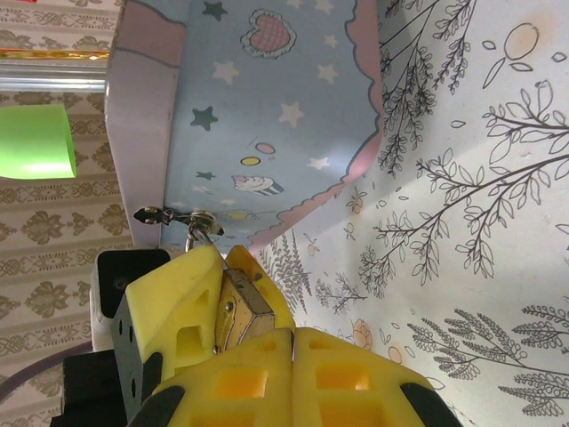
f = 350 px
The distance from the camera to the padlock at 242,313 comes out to 10.8 cm.
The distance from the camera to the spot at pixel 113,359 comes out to 15.6 cm.
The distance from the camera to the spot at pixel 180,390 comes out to 6.3 cm.
